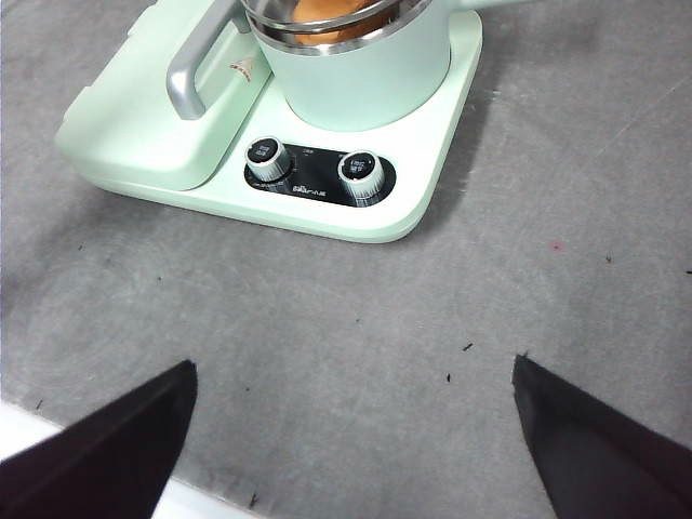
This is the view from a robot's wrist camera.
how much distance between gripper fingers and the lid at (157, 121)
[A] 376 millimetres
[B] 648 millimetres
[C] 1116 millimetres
[A]
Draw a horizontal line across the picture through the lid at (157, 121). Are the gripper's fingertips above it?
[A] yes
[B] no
[B]
